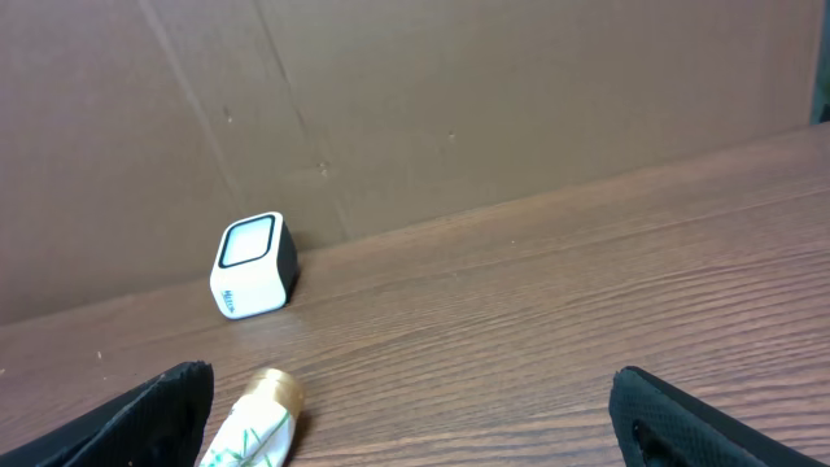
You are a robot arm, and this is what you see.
In the gripper's own frame, what is the left/right and up/down move toward the white tube at pixel 252,441? -> Left: 4.3 inches; down: 7.0 inches
if the hand moves 3.5 inches straight ahead, does it still fall short of the white tube at pixel 252,441
(Y/N) -> Y
